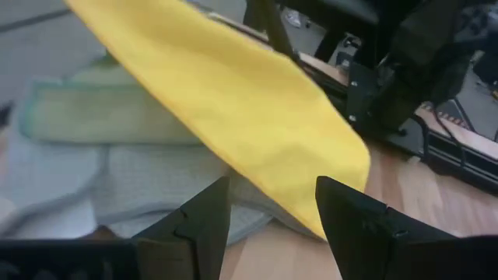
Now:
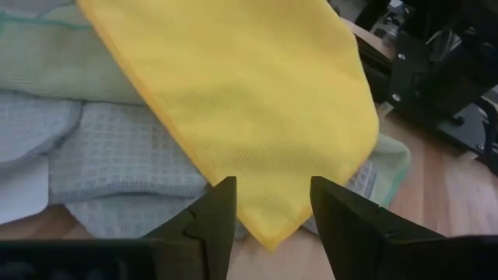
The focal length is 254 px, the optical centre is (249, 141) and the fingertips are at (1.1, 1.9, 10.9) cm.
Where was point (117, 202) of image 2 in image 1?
[147, 219]
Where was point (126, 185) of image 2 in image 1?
[154, 206]
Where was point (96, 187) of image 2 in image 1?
[131, 209]
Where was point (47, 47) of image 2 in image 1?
[77, 106]
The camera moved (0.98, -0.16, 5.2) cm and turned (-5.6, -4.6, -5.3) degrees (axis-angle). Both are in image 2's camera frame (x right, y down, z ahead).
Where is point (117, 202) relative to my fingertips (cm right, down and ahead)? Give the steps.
Match in image 1: (147, 219)
Lens distortion: small
Corrected for the turn = (147, 219) rotated by (5.6, 4.6, 5.3) degrees = (167, 183)
Parallax in x = 167 - 117 = 50 px
Pixels from centre = 167 - 249 = -82 px
Depth = (focal length * move right - pixels from centre * move ahead) / parallax = (254 * 0.98 - (-82) * 5.2) / 50 = (248.92 - (-426.4)) / 50 = 675.32 / 50 = 13.5 cm
Right of the camera = (x - centre x) * depth / focal length = (117 - 249) * 13.5 / 254 = -7.0 cm
Down from the camera = (y - centre y) * depth / focal length = (202 - 141) * 13.5 / 254 = 3.2 cm
Offset = (right, down, depth) - fingertips = (-7.0, 3.2, 13.5) - (1.1, 1.9, 10.9) = (-8.1, 1.3, 2.6) cm
Between the fingers? no
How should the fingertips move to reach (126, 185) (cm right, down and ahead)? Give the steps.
Match in image 1: (154, 206)
Lens distortion: small
Corrected for the turn = (154, 206) rotated by (5.6, 4.6, 5.3) degrees = (174, 171)
Parallax in x = 174 - 126 = 48 px
Pixels from centre = 174 - 249 = -75 px
Depth = (focal length * move right - pixels from centre * move ahead) / parallax = (254 * 0.98 - (-75) * 5.2) / 48 = (248.92 - (-390)) / 48 = 638.92 / 48 = 13.3 cm
Right of the camera = (x - centre x) * depth / focal length = (126 - 249) * 13.3 / 254 = -6.4 cm
Down from the camera = (y - centre y) * depth / focal length = (185 - 141) * 13.3 / 254 = 2.3 cm
Offset = (right, down, depth) - fingertips = (-6.4, 2.3, 13.3) - (1.1, 1.9, 10.9) = (-7.5, 0.4, 2.4) cm
Between the fingers? no
